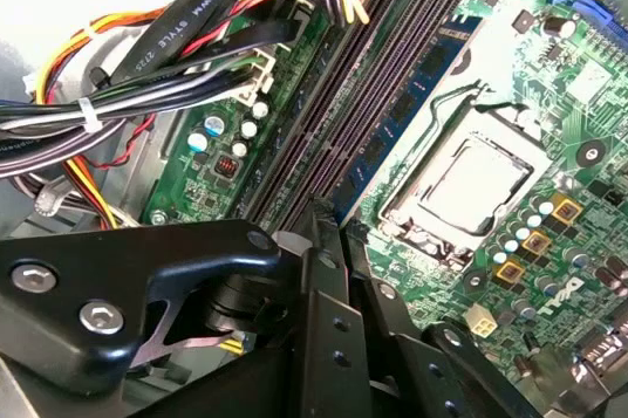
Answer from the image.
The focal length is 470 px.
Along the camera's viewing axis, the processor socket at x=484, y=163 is 192 millimeters out.
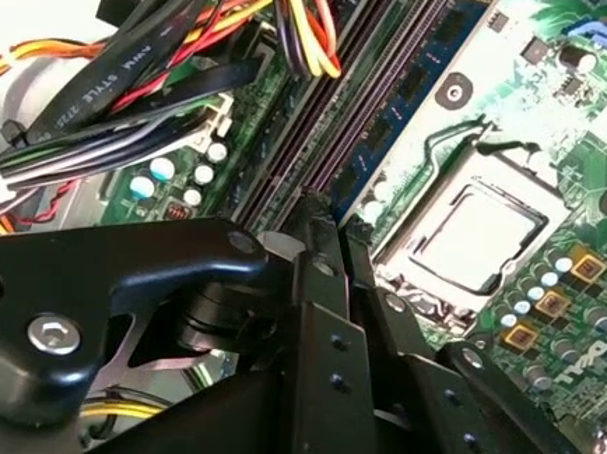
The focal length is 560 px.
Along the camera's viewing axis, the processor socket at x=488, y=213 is 191 millimeters out.
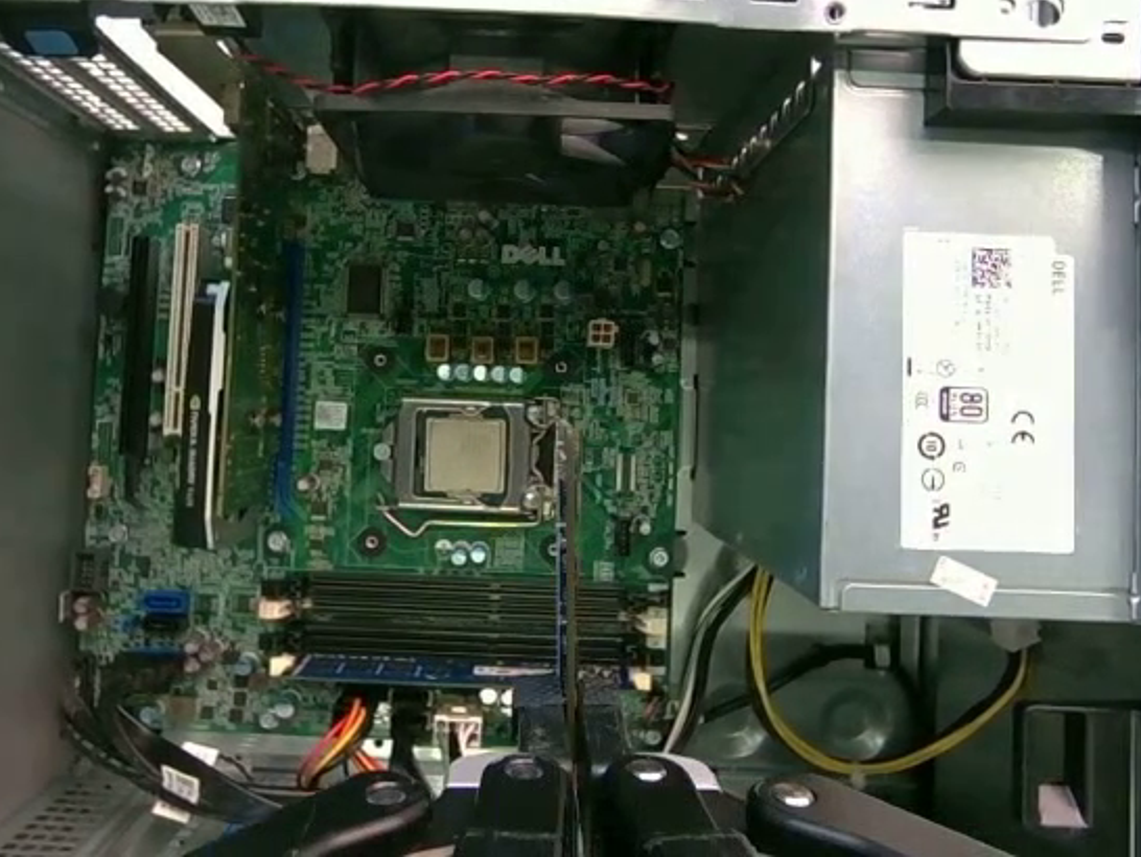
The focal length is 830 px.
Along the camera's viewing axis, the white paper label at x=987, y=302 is 204 millimeters out.
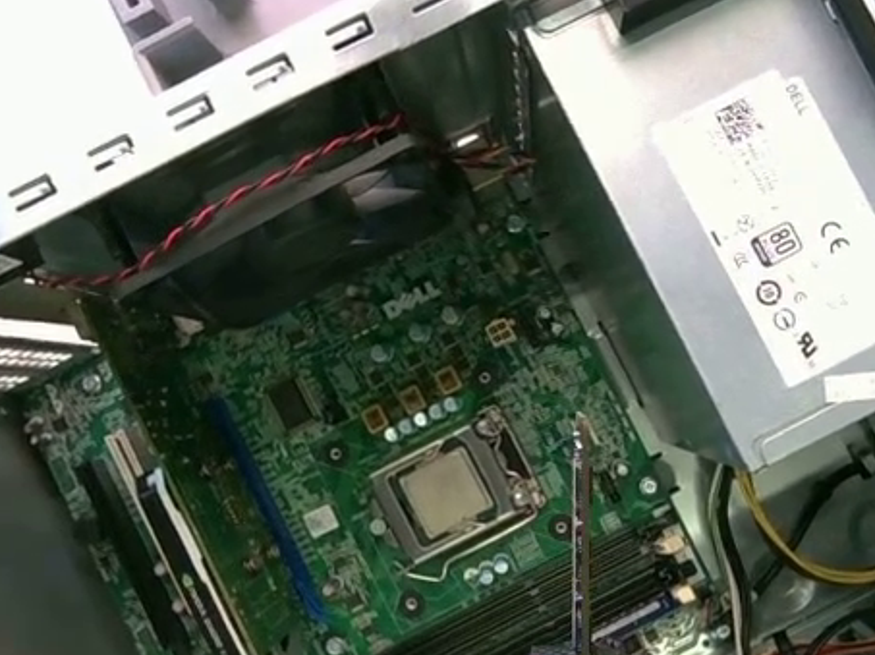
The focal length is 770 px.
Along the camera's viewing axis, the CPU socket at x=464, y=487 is 337 millimeters out.
